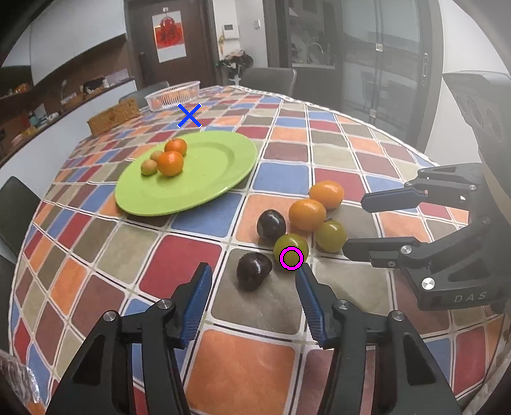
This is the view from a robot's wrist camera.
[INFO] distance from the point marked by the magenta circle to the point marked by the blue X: 56 centimeters
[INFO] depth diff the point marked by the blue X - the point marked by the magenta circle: 38 centimeters
